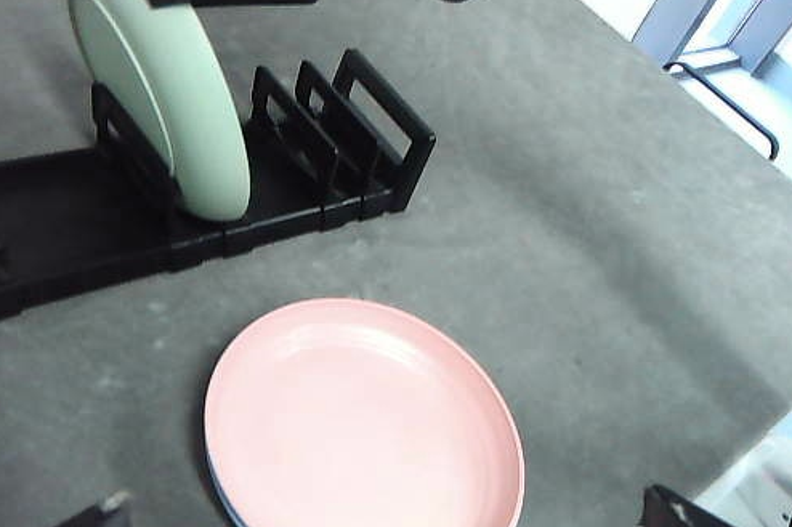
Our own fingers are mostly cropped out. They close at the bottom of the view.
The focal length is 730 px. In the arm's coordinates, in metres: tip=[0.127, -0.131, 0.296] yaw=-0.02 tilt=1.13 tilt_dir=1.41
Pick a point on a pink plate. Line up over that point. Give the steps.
Pink plate: pixel (361, 441)
Spot straight below the gripper: below the picture
Offset right in the picture ~ 0.060 m
Offset up in the picture ~ 0.207 m
Picture right, in the arm's axes = (cos(yaw), sin(yaw)) = (cos(-0.02), sin(-0.02)) = (1.000, -0.020)
Picture up, in the arm's axes = (-sin(yaw), cos(yaw)) = (0.020, 1.000)
Move = offset right * picture right + offset up * picture up = 0.060 * (1.000, -0.020) + 0.207 * (0.020, 1.000) = (0.064, 0.206) m
Target = tip + move = (0.127, -0.131) + (0.064, 0.206) = (0.191, 0.075) m
Length of the move = sqrt(0.064**2 + 0.206**2) = 0.216 m
Lined up before moving (within 0.02 m)? 0.216 >= 0.02, so no
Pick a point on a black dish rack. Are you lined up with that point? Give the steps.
Black dish rack: pixel (23, 241)
Spot straight below the gripper: below the picture
Offset right in the picture ~ -0.175 m
Offset up in the picture ~ 0.311 m
Picture right, in the arm's axes = (cos(yaw), sin(yaw)) = (cos(-0.02), sin(-0.02)) = (1.000, -0.020)
Picture up, in the arm's axes = (-sin(yaw), cos(yaw)) = (0.020, 1.000)
Move = offset right * picture right + offset up * picture up = -0.175 * (1.000, -0.020) + 0.311 * (0.020, 1.000) = (-0.169, 0.315) m
Target = tip + move = (0.127, -0.131) + (-0.169, 0.315) = (-0.042, 0.184) m
Length of the move = sqrt((-0.169)**2 + 0.315**2) = 0.357 m
Lined up (within 0.02 m)? 0.357 >= 0.02, so no
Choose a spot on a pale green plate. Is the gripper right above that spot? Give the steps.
Pale green plate: pixel (175, 95)
Spot straight below the gripper: below the picture
Offset right in the picture ~ -0.086 m
Offset up in the picture ~ 0.293 m
Picture right, in the arm's axes = (cos(yaw), sin(yaw)) = (cos(-0.02), sin(-0.02)) = (1.000, -0.020)
Picture up, in the arm's axes = (-sin(yaw), cos(yaw)) = (0.020, 1.000)
Move = offset right * picture right + offset up * picture up = -0.086 * (1.000, -0.020) + 0.293 * (0.020, 1.000) = (-0.080, 0.295) m
Target = tip + move = (0.127, -0.131) + (-0.080, 0.295) = (0.047, 0.164) m
Length of the move = sqrt((-0.080)**2 + 0.295**2) = 0.306 m
Lined up (within 0.02 m)? 0.306 >= 0.02, so no
